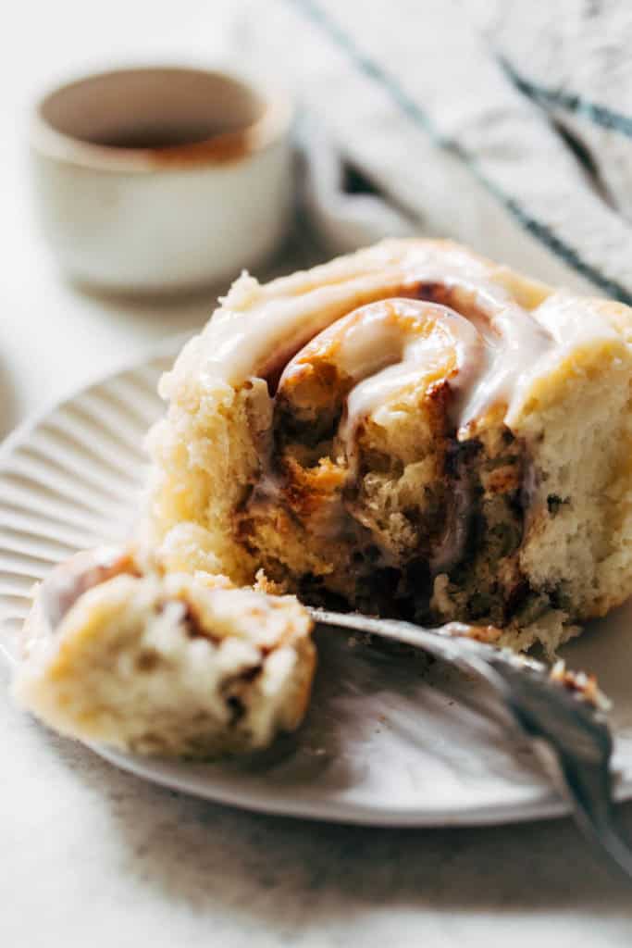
Q1. What's the camera depth reading for the mug rim?
A1. ~49.9 centimetres

Q2. From where the camera stands, is the ceramic cup or point column 441, row 298 closer?
A2. point column 441, row 298

Q3. Need depth of point column 6, row 337 from the camera.
A3. ~51.3 centimetres

Q4. Given point column 570, row 445 and point column 483, row 65, return the one farther from the camera.
A4. point column 483, row 65

Q5. In three-dimensional space, how far apart are the ceramic cup @ column 161, row 178 and the mug rim @ column 168, row 153?
A5. ~1.0 centimetres

